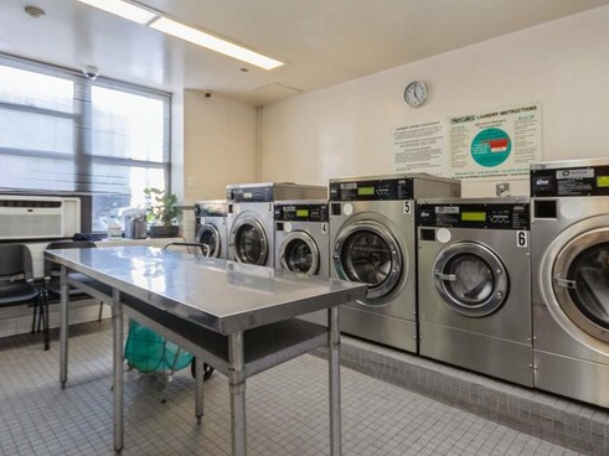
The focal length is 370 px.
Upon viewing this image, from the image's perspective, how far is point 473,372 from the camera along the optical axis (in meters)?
2.36

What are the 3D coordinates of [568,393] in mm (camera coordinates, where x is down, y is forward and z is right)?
(893, 1960, 1430)

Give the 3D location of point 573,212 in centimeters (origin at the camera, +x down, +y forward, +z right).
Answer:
(-8, 193, 145)

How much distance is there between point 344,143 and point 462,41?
162 centimetres

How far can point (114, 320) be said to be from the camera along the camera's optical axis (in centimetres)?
184

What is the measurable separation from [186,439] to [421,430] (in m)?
1.27

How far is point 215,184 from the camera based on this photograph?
16.9 feet

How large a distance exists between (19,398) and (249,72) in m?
3.48

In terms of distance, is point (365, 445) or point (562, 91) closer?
point (365, 445)

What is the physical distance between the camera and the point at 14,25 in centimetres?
320

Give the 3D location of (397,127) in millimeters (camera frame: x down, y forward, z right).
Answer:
(-1065, 3846, 984)

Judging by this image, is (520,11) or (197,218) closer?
(520,11)

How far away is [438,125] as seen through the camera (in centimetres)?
354

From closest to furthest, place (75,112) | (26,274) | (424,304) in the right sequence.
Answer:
(424,304) < (26,274) < (75,112)

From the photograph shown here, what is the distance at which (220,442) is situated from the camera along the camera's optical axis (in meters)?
2.00

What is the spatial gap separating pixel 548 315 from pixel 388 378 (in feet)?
3.82

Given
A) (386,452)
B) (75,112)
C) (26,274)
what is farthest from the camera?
(75,112)

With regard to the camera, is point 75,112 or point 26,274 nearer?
point 26,274

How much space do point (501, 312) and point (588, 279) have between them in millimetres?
493

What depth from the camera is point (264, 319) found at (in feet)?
3.59

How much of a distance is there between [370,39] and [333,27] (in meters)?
0.38

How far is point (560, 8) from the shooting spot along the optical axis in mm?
2644

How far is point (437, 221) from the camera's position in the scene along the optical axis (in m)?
2.51
